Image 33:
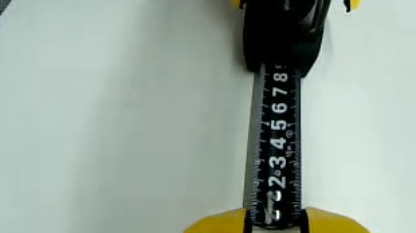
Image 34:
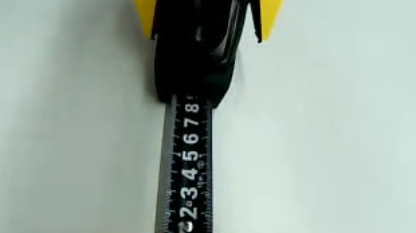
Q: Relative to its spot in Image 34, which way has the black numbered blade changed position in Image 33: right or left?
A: right
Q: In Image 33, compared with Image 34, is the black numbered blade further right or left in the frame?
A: right
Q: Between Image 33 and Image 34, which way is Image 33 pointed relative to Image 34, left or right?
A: left
